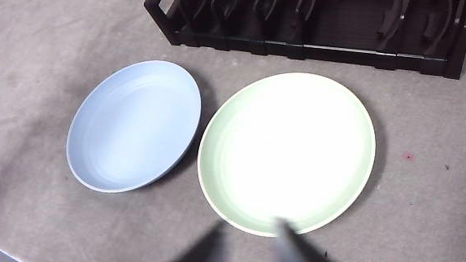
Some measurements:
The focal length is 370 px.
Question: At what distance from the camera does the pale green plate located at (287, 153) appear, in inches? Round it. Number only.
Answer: 17

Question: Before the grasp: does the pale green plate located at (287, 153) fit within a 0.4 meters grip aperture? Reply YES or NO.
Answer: YES

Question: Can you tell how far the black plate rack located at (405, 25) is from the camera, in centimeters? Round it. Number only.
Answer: 44

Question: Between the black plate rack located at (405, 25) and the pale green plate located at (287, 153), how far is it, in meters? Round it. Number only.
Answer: 0.21

